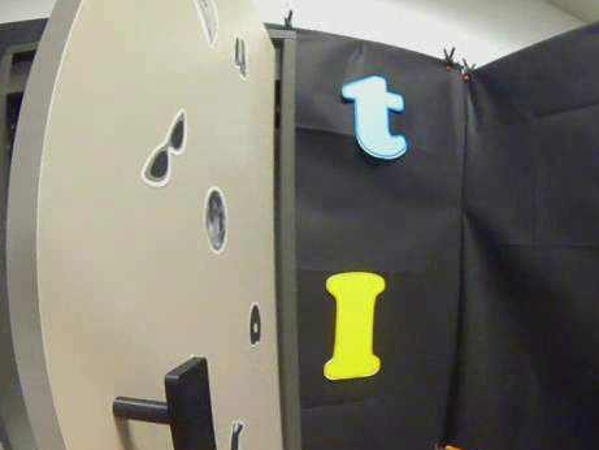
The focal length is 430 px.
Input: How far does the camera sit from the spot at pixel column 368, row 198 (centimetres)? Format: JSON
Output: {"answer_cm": 119.7}
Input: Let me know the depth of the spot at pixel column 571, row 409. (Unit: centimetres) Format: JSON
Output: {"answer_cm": 79.6}
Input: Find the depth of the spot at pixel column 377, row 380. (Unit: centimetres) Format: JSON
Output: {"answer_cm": 114.8}
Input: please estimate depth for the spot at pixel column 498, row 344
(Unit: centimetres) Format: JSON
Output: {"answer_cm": 110.9}
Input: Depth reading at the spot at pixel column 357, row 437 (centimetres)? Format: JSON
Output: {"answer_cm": 111.0}
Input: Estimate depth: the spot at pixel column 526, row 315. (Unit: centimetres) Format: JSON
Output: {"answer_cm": 101.5}
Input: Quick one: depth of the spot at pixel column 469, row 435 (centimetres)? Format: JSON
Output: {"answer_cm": 113.1}
